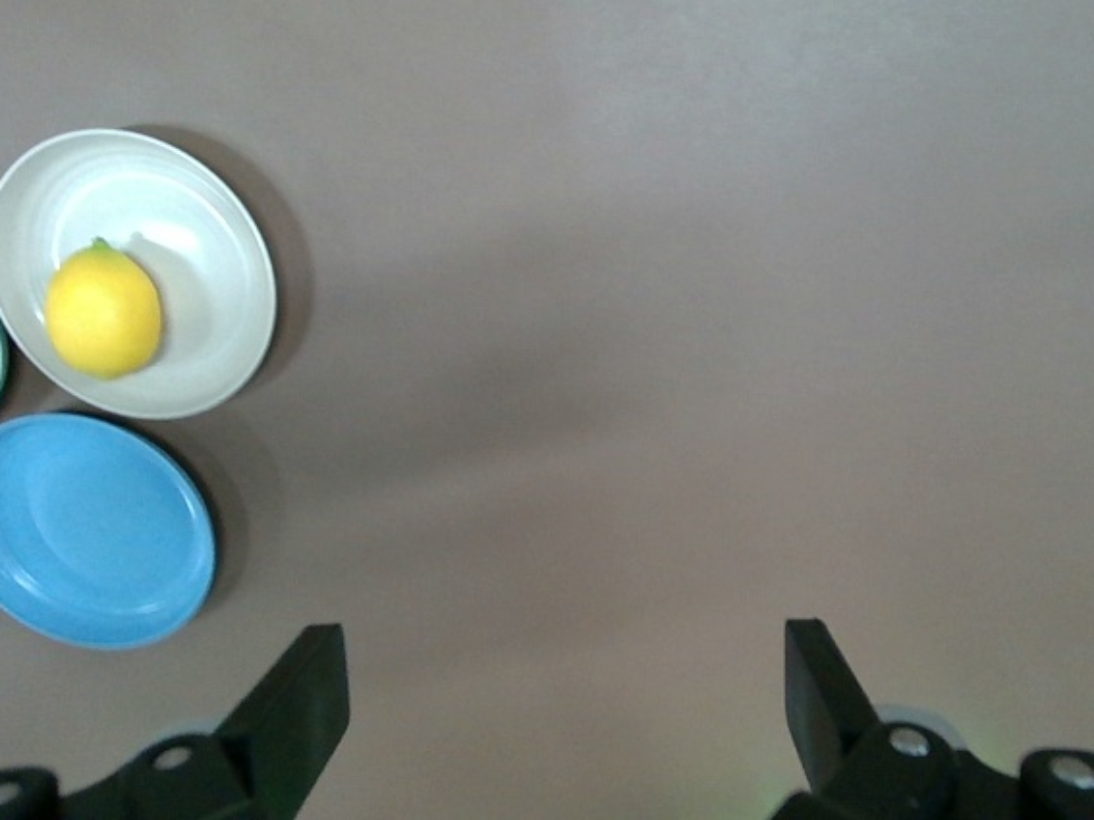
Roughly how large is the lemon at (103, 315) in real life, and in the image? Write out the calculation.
True span ≈ 7.6 cm
Edge pixels: (61, 358), (147, 272)
Span in pixels = sqrt((147 - 61)^2 + (358 - 272)^2) = 122 px
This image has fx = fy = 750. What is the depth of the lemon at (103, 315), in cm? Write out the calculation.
Distance from the camera = focal length * true span / span in pixels = 750 * 7.6 / 122 = 46.7 cm
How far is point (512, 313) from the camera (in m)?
0.522
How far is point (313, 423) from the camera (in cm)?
55.1
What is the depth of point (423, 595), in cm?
58.9
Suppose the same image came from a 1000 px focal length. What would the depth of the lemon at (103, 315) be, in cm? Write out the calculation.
Distance from the camera = focal length * true span / span in pixels = 1000 * 7.6 / 122 = 62.3 cm
